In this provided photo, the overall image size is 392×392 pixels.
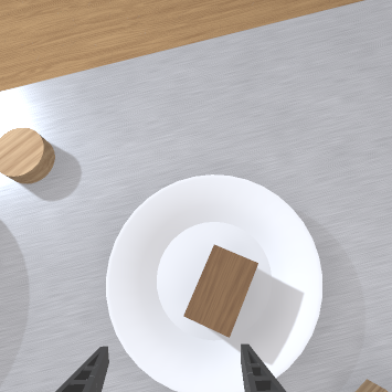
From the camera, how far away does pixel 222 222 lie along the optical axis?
0.31 m

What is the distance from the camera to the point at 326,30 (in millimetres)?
352

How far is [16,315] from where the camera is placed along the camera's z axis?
30.8 cm

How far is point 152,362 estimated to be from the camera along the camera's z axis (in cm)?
26.9

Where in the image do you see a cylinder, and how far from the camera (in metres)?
[24,156], 0.325 metres

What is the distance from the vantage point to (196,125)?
33.9cm

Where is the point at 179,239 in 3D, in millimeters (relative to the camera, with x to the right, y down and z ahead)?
(-13, 35, 307)

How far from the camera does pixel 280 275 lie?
287 millimetres

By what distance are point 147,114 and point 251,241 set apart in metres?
0.15

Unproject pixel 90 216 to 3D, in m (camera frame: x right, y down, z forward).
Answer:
(-0.090, 0.018, 0.325)

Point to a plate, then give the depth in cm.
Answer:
(172, 270), 30.0 cm

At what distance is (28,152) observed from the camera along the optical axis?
0.33 metres

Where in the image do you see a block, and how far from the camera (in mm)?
[221, 290], 260 mm

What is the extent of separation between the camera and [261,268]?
11.53 inches
